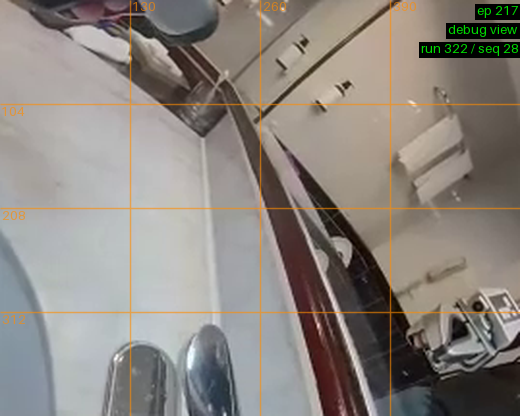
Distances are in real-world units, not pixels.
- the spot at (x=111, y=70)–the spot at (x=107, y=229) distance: 52.0 cm
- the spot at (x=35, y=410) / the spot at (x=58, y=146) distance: 29.5 cm
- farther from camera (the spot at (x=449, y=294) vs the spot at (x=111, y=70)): the spot at (x=449, y=294)
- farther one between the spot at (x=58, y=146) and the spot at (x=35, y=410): the spot at (x=58, y=146)
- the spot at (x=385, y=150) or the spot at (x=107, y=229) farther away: the spot at (x=385, y=150)
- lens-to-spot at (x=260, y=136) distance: 56.7 cm
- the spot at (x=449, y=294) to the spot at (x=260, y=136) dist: 146.2 cm
